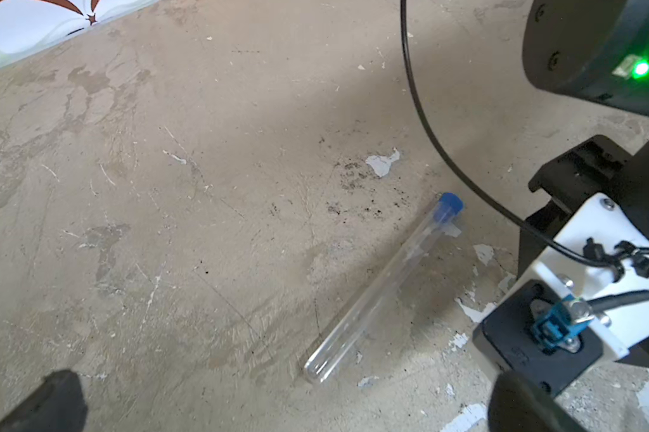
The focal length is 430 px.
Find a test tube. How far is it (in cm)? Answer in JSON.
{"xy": [350, 325], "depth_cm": 27.6}
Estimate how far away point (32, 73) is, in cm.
43.4
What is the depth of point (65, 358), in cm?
27.0
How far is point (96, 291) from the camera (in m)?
0.295
